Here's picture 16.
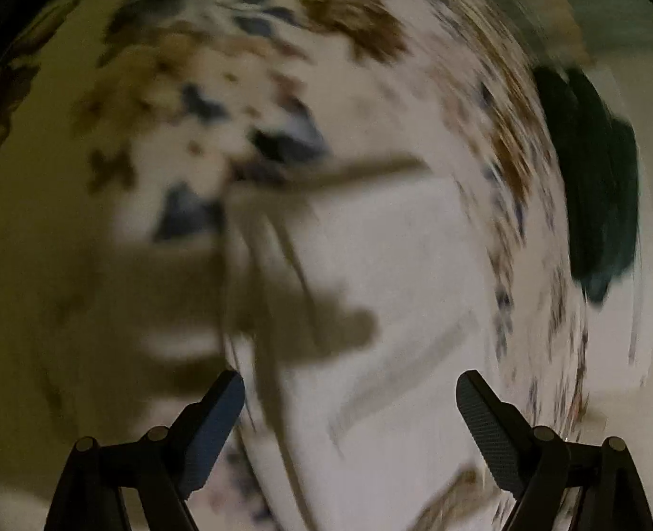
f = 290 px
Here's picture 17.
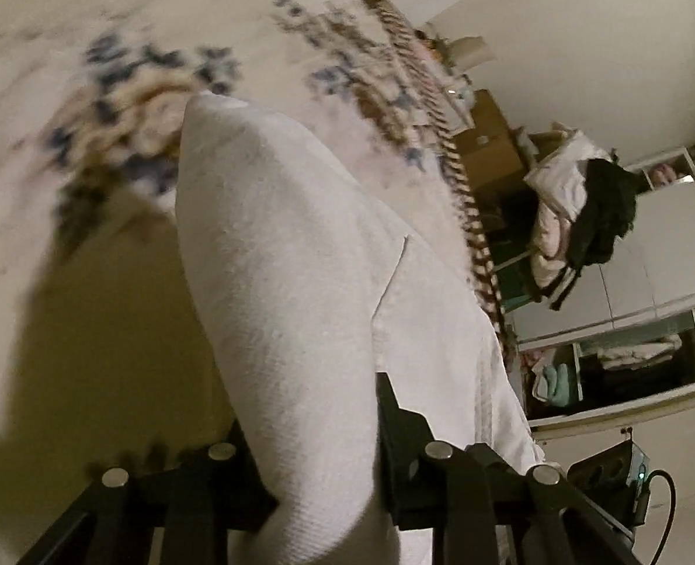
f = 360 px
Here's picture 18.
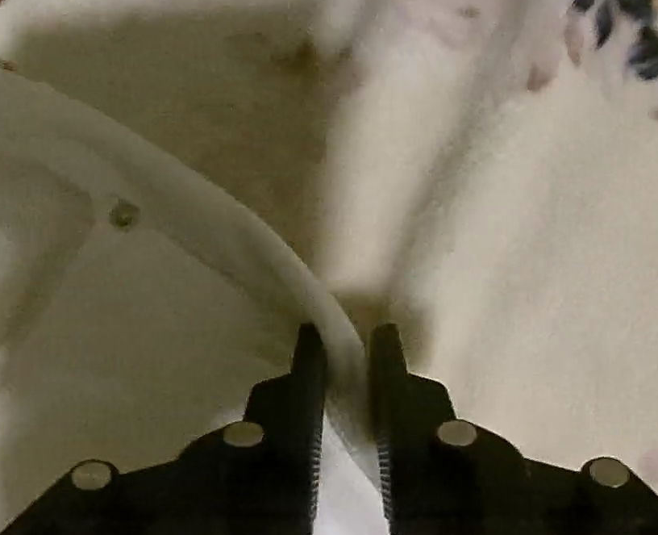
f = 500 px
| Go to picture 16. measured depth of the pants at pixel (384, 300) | 18.9 cm |
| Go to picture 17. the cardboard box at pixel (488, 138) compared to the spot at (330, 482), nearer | the spot at (330, 482) |
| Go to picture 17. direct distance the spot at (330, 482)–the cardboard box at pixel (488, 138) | 195.2 cm |
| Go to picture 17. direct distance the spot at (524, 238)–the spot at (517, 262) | 15.8 cm |
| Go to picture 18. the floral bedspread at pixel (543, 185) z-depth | 17.2 cm |
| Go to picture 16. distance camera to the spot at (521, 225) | 34.7 cm |
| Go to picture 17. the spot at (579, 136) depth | 154.8 cm |
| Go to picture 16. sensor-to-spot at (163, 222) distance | 11.6 cm |
